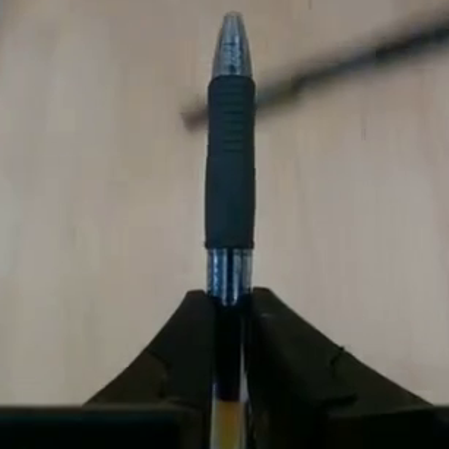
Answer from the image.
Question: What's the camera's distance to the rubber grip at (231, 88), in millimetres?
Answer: The camera is 95 mm from the rubber grip at (231, 88).

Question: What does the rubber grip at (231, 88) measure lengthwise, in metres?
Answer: 0.035 m or so.

